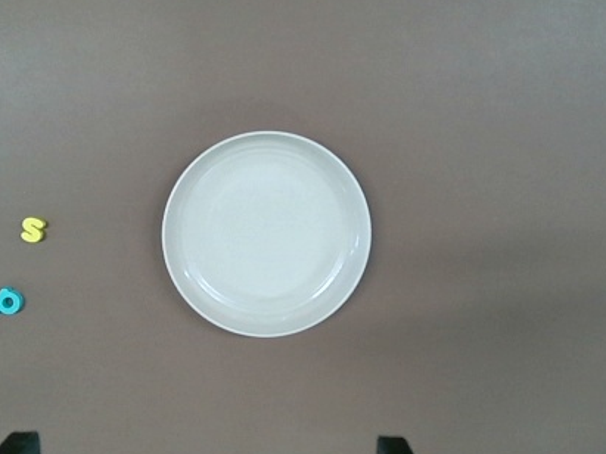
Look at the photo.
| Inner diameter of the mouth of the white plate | 18.6 cm |
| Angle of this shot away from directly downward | 10° |
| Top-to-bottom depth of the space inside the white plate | 1.5 cm |
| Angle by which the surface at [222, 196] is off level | 3° |
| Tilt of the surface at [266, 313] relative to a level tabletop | 22° |
